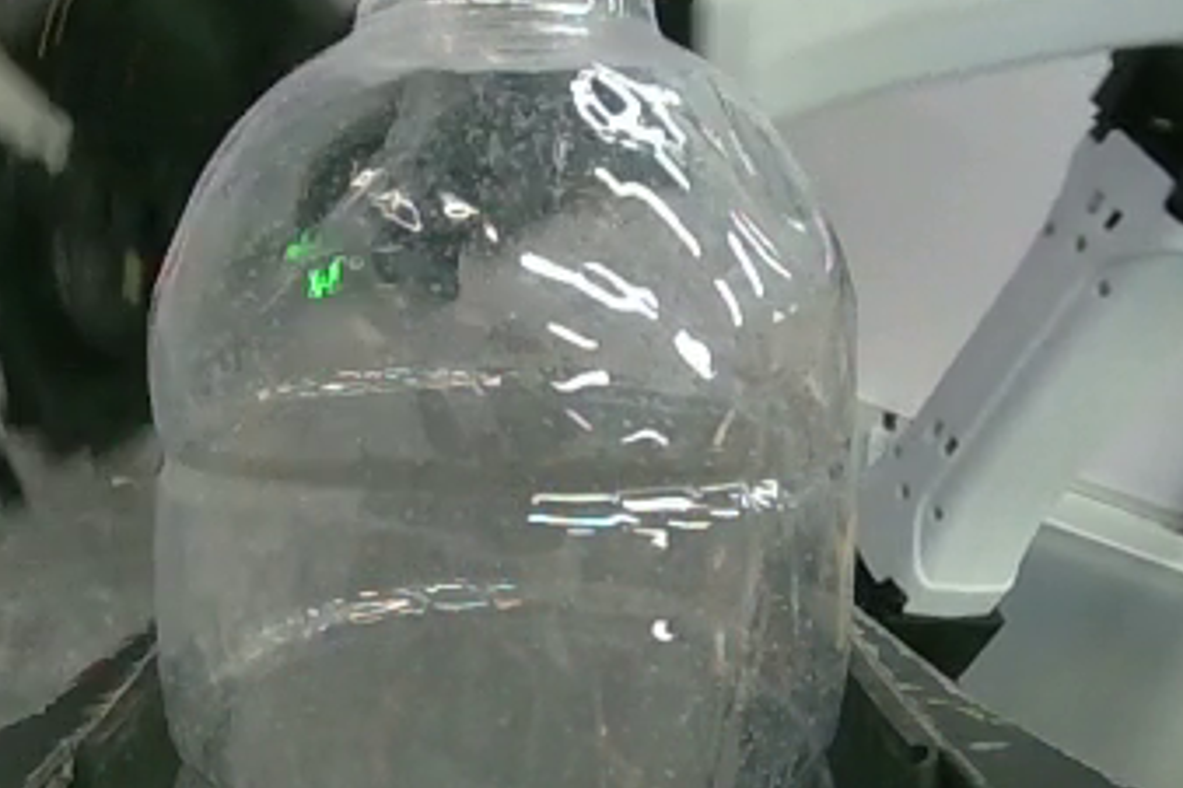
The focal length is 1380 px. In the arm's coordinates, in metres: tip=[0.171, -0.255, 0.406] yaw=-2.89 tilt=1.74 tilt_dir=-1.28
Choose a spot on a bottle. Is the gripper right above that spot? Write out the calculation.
Bottle: at (505, 302)
Where the gripper would land: (516, 628)
Gap right in the picture ≈ -0.013 m
Gap up in the picture ≈ -0.025 m (measured in the arm's xy plane; from this camera angle, the point appears above the landing spot)
Picture right, in the arm's axes = (cos(yaw), sin(yaw)) = (cos(-2.89), sin(-2.89)) = (-0.969, -0.249)
Picture up, in the arm's axes = (-sin(yaw), cos(yaw)) = (0.249, -0.969)
Move = gap right · picture right + gap up · picture up = -0.013 · (-0.969, -0.249) + (-0.025) · (0.249, -0.969) = (0.006, 0.027) m
New position = tip + move = (0.171, -0.255) + (0.006, 0.027) = (0.177, -0.228) m
Length of the move = √(0.006² + 0.027²) = 0.028 m
Lined up (within 0.02 m)? 0.028 ≥ 0.02, so no
